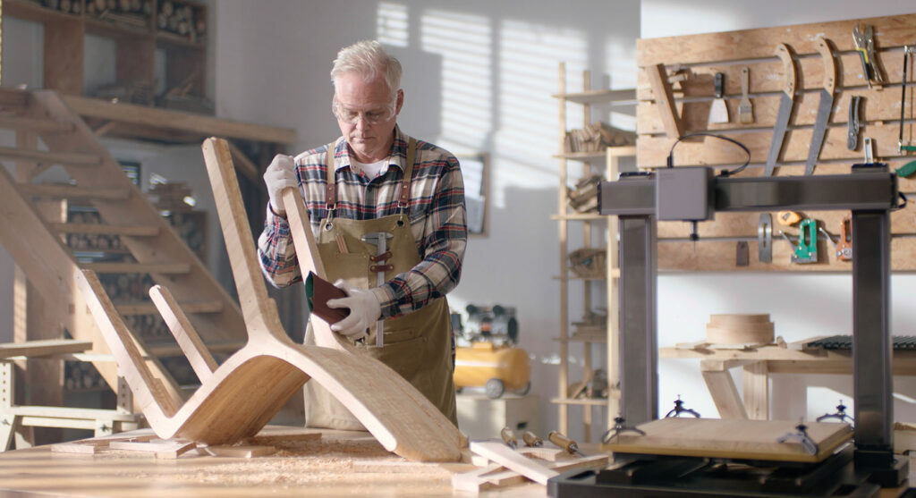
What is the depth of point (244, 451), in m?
1.744
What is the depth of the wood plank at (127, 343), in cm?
182.6
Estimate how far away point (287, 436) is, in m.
1.931
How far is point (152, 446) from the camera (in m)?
1.761
